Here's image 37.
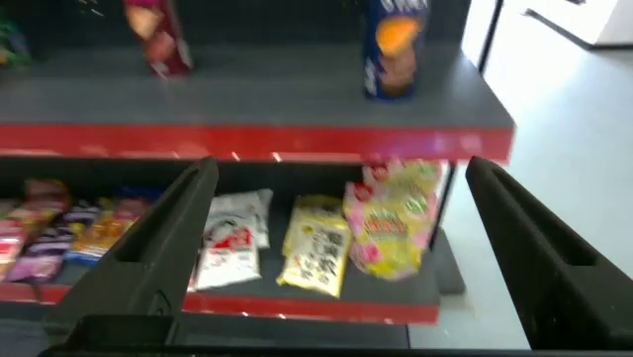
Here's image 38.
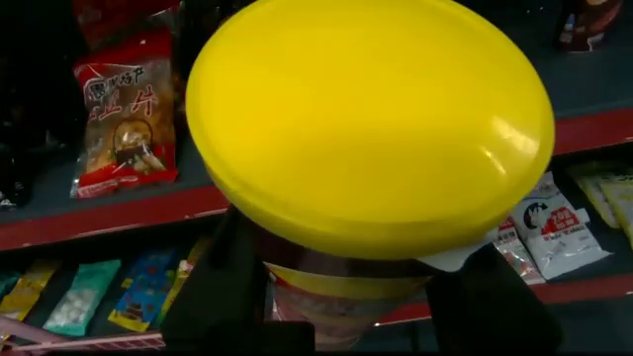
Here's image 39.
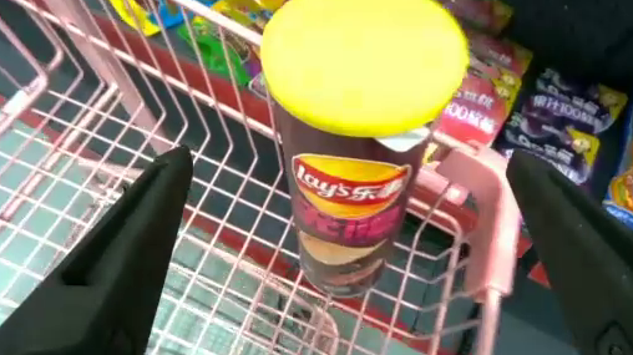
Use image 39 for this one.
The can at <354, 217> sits 17.6cm from the camera.
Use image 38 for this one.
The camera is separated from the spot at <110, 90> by 52.5cm.
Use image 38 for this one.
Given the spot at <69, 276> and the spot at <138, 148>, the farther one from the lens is the spot at <69, 276>.
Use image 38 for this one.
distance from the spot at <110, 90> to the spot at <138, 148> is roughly 14.1cm
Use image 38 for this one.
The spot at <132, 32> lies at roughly 56.9cm from the camera.
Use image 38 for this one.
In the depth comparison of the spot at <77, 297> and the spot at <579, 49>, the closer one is the spot at <579, 49>.
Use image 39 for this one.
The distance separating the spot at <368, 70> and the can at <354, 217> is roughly 6.9cm.
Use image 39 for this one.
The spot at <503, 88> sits 48.5cm from the camera.
